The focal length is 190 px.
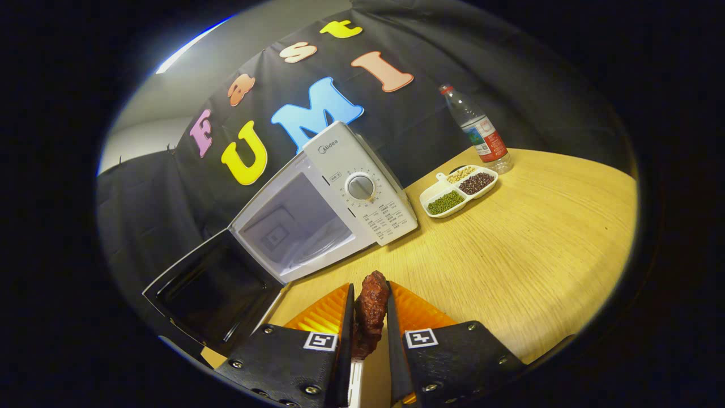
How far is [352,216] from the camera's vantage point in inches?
12.26

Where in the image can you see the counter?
(538, 255)

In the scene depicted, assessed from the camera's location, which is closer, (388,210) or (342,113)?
(388,210)

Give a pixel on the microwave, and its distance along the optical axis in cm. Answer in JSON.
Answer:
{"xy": [331, 199], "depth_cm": 30.0}

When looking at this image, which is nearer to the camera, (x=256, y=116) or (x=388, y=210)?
(x=388, y=210)

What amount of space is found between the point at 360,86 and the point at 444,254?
76.2 cm

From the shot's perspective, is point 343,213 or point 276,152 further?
point 276,152

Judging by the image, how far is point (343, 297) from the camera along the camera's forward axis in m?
0.118

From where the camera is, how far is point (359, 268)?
330 mm

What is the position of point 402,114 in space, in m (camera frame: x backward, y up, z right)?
(-0.624, 0.435, 0.135)

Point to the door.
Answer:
(212,292)

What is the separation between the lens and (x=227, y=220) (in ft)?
2.809

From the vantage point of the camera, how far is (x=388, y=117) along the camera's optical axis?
0.635 meters

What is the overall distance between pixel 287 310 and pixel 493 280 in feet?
1.306

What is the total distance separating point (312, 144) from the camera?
0.266 meters

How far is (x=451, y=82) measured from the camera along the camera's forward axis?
535 millimetres

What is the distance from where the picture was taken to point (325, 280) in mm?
359

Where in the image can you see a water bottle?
(477, 130)

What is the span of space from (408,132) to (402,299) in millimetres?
691

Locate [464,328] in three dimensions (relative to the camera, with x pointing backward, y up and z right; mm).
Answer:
(-61, -63, 45)

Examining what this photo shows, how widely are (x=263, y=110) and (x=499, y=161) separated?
37.74 inches
